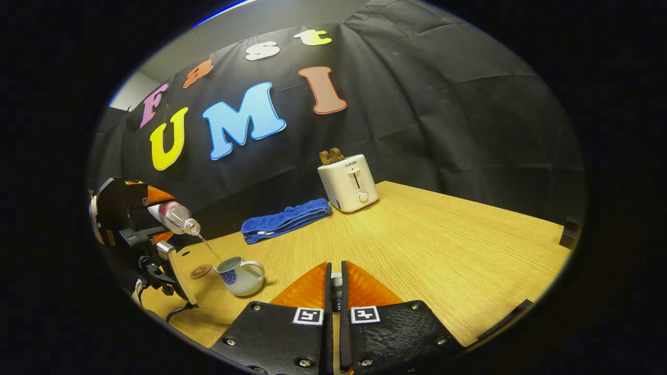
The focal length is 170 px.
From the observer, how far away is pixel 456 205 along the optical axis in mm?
294

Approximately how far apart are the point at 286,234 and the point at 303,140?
0.43 m

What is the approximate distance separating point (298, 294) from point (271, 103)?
767mm

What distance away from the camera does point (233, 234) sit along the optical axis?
637mm

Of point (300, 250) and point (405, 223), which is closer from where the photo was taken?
point (405, 223)

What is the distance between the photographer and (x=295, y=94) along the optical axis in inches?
24.42

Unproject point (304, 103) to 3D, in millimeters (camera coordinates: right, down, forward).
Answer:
(-131, -445, 636)

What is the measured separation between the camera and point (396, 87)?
0.57 meters

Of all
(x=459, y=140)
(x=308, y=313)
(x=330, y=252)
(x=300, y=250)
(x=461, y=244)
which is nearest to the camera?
(x=308, y=313)

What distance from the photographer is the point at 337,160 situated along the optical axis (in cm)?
54.5

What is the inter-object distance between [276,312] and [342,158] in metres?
0.52

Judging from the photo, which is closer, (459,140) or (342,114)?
(459,140)

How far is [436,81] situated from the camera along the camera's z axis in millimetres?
421

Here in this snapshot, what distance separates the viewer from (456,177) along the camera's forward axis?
50.2 centimetres

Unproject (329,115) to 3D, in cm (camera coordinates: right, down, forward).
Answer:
(-2.1, -38.5, 67.4)

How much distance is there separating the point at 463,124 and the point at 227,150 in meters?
0.93

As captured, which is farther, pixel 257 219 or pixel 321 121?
pixel 321 121

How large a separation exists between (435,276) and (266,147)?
69.9 cm

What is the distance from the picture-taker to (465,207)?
0.27 metres

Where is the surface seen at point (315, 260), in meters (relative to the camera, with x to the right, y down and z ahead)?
(-0.034, 0.140, 0.281)

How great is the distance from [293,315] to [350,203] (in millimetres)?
419

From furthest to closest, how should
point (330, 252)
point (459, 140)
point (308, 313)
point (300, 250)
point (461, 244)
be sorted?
point (459, 140) > point (300, 250) > point (330, 252) > point (461, 244) > point (308, 313)

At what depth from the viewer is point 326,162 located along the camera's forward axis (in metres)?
0.55
